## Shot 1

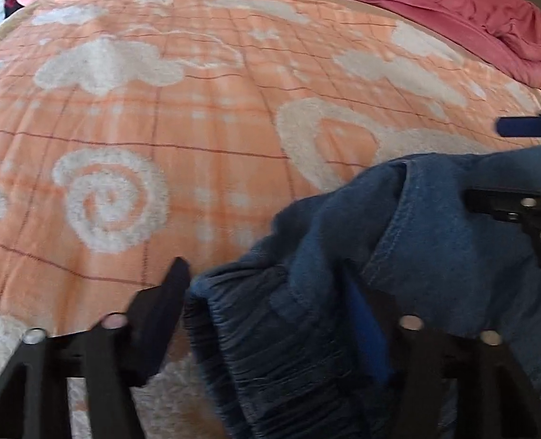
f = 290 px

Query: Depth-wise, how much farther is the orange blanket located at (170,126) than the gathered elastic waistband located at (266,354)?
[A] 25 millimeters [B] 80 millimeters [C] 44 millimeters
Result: [B] 80 millimeters
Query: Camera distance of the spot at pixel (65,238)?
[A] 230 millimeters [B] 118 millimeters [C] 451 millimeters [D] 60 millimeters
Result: [B] 118 millimeters
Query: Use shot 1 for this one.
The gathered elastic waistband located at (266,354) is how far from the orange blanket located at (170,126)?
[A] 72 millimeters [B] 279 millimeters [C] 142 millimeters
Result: [C] 142 millimeters
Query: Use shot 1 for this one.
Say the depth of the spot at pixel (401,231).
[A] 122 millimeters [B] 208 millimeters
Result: [A] 122 millimeters
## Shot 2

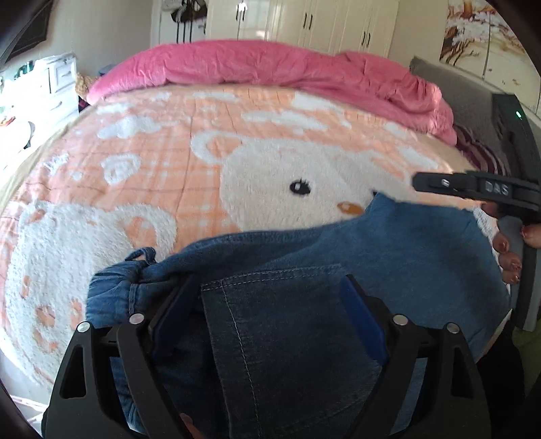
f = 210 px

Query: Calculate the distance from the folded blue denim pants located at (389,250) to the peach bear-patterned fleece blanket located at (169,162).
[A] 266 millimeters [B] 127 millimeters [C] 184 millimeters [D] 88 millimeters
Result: [A] 266 millimeters
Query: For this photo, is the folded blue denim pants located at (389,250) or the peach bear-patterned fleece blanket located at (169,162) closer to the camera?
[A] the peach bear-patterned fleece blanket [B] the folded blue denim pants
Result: [B] the folded blue denim pants
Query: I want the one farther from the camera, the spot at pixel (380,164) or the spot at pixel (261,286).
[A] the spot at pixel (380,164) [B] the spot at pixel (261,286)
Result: [A] the spot at pixel (380,164)
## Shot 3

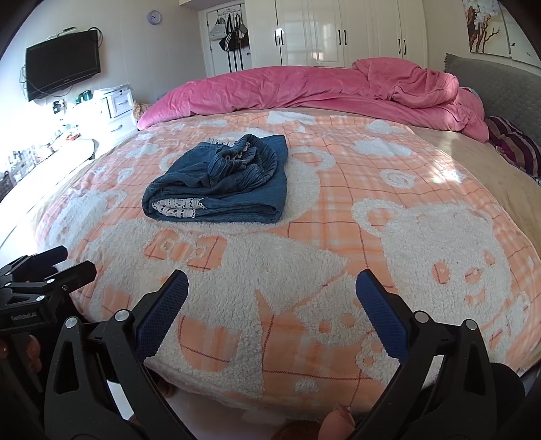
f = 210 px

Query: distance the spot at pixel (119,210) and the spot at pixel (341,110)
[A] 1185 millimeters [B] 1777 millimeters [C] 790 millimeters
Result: [C] 790 millimeters
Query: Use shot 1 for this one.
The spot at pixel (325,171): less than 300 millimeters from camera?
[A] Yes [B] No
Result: [A] Yes
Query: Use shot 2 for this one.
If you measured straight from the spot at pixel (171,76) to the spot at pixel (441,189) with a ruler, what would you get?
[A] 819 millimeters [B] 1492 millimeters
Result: [A] 819 millimeters
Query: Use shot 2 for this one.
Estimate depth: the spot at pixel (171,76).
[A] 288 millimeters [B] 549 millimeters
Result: [B] 549 millimeters
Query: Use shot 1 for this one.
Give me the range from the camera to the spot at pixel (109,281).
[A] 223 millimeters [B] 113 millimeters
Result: [B] 113 millimeters
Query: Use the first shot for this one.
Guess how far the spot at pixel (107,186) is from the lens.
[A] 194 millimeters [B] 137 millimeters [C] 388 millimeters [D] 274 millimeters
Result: [B] 137 millimeters
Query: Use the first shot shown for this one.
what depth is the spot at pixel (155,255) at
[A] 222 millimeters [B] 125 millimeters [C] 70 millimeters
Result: [B] 125 millimeters
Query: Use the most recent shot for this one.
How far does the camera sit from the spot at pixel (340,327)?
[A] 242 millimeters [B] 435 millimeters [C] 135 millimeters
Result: [C] 135 millimeters
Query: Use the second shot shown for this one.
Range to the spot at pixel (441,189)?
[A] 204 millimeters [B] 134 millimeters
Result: [B] 134 millimeters
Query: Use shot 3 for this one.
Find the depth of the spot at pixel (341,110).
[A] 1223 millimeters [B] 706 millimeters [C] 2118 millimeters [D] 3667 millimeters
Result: [B] 706 millimeters
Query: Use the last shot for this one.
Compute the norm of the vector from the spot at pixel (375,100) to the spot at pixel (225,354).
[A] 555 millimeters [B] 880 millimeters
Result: [B] 880 millimeters
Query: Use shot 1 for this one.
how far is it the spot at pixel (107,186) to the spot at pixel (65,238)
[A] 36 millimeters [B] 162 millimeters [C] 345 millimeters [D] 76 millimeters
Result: [A] 36 millimeters
